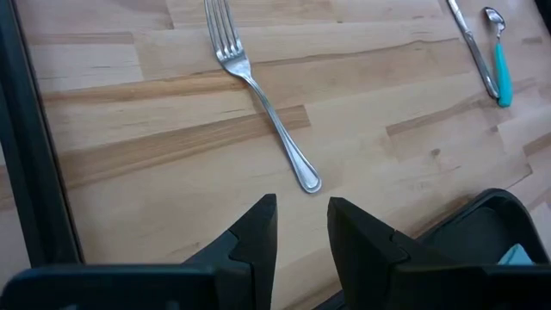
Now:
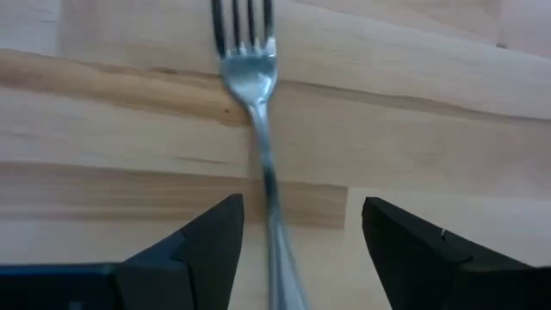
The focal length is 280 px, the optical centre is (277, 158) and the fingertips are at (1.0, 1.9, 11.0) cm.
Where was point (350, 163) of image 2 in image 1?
[300, 92]
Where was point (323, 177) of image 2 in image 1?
[291, 103]
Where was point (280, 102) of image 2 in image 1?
[256, 73]
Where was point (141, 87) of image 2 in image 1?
[189, 84]
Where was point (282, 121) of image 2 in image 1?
[261, 81]
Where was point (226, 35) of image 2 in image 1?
[218, 48]
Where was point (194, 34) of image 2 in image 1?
[202, 53]
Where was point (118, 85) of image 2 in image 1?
[178, 86]
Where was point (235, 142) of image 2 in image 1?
[243, 97]
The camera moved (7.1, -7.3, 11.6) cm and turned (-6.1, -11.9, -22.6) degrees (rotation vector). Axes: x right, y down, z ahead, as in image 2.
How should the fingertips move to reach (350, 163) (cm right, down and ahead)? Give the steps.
Same point in image 1: (300, 92)
Lens distortion: small
Without the rotation = (300, 92) rotated by (6.1, 11.9, 22.6) degrees = (393, 83)
Parallax in y = 83 - 163 = -80 px
Pixels from centre = 83 - 158 = -75 px
Depth = (focal length × move down - pixels from centre × move ahead) / parallax = (280 × (-7.3) - (-75) × 11.6) / (-80) = (-2044 - (-870)) / (-80) = -1174 / (-80) = 14.7 cm
Right of the camera = (x - centre x) × depth / focal length = (350 - 277) × 14.7 / 280 = 3.8 cm
Down from the camera = (y - centre y) × depth / focal length = (163 - 158) × 14.7 / 280 = 0.3 cm
From the fingertips = (right, down, depth) - fingertips = (3.8, 0.3, 14.7) - (1.0, 1.9, 11.0) = (2.8, -1.6, 3.7) cm
Between the fingers? no
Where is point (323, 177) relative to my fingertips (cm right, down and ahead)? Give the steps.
Same point in image 1: (291, 103)
Lens distortion: small
Without the rotation = (291, 103) rotated by (6.1, 11.9, 22.6) degrees = (378, 91)
Parallax in y = 91 - 177 = -86 px
Pixels from centre = 91 - 158 = -67 px
Depth = (focal length × move down - pixels from centre × move ahead) / parallax = (280 × (-7.3) - (-67) × 11.6) / (-86) = (-2044 - (-777.2)) / (-86) = -1266.8 / (-86) = 14.7 cm
Right of the camera = (x - centre x) × depth / focal length = (323 - 277) × 14.7 / 280 = 2.4 cm
Down from the camera = (y - centre y) × depth / focal length = (177 - 158) × 14.7 / 280 = 1.0 cm
From the fingertips = (right, down, depth) - fingertips = (2.4, 1.0, 14.7) - (1.0, 1.9, 11.0) = (1.4, -0.9, 3.7) cm
Between the fingers? no
